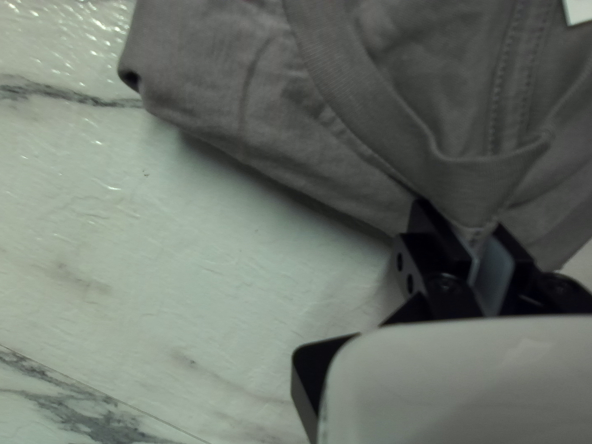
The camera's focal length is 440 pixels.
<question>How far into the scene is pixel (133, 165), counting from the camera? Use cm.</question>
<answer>19.3</answer>
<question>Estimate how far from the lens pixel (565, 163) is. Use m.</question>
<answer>0.164</answer>
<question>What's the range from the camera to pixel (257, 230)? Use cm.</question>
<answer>20.4</answer>
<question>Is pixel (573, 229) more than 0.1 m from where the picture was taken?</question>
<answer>yes</answer>
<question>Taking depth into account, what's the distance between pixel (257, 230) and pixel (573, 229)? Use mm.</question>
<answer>133</answer>
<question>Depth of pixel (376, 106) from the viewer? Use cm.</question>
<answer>15.7</answer>
